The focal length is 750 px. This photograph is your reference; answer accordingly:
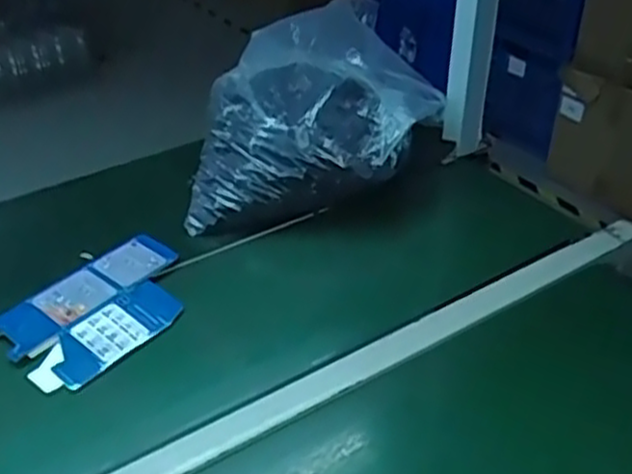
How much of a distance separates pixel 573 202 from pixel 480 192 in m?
1.416

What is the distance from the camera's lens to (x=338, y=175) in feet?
3.243

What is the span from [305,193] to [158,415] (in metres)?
0.347

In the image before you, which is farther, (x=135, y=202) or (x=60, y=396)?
(x=135, y=202)

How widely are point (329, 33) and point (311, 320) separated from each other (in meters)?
0.438

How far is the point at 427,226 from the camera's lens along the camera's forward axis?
3.664ft

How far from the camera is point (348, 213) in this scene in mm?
1076

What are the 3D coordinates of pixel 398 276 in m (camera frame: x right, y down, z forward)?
(0.118, 0.056, 1.080)

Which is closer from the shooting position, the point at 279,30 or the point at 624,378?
the point at 624,378

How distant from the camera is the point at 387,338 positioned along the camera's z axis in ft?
2.818

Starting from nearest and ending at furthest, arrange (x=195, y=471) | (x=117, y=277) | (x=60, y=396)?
(x=195, y=471) → (x=60, y=396) → (x=117, y=277)

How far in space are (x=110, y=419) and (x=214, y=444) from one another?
14.3cm

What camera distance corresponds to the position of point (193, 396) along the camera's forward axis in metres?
0.869

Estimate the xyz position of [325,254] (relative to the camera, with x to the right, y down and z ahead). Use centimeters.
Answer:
(1.3, 2.5, 105.3)

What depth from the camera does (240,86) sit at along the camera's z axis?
3.360 feet

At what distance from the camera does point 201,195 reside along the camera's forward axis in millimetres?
999

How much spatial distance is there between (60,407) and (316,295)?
1.224 ft

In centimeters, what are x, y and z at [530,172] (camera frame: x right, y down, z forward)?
(68.2, -20.4, 239.5)

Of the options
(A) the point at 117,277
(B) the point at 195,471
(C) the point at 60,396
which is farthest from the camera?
(A) the point at 117,277

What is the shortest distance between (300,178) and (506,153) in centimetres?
152.2

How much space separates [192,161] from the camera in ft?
3.623

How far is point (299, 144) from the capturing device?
967mm
